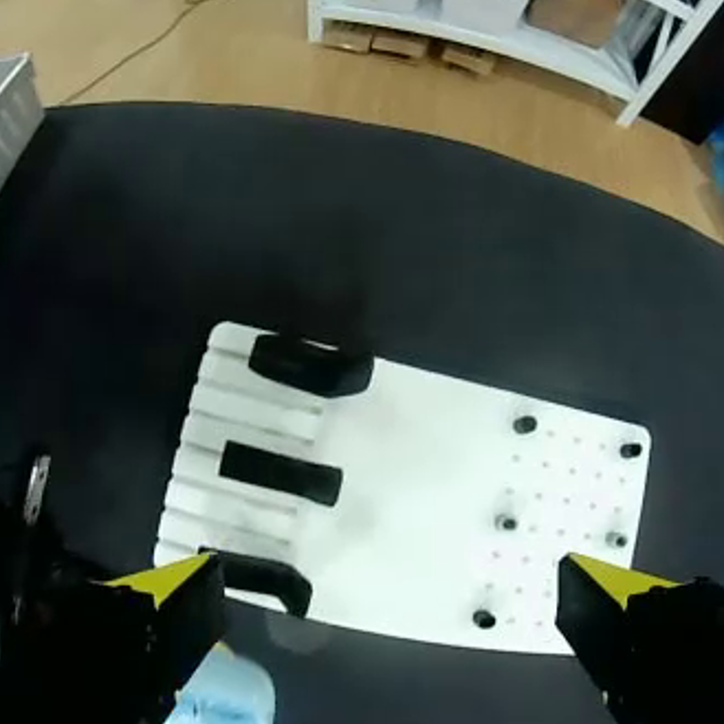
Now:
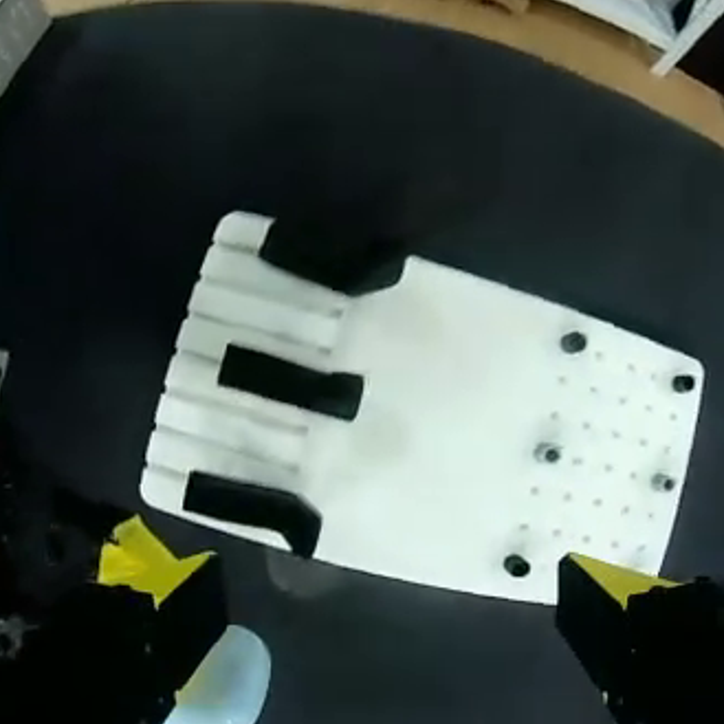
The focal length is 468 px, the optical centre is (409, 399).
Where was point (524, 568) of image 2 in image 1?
[491, 621]
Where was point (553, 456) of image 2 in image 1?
[510, 525]
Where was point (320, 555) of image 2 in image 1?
[312, 615]
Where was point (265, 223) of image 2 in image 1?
[252, 334]
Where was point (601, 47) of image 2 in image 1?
[567, 104]
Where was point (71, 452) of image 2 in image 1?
[89, 529]
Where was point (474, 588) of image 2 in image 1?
[448, 640]
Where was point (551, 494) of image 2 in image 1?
[511, 557]
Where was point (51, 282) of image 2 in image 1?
[63, 377]
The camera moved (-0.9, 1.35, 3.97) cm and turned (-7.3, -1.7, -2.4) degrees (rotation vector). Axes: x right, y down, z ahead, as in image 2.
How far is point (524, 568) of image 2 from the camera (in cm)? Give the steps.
In image 1: (491, 621)
Lens distortion: too large to triangulate
Depth by eye ≈ 22.0 cm
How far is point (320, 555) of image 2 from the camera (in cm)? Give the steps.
In image 1: (312, 615)
Lens distortion: too large to triangulate
Depth by eye ≈ 21.9 cm
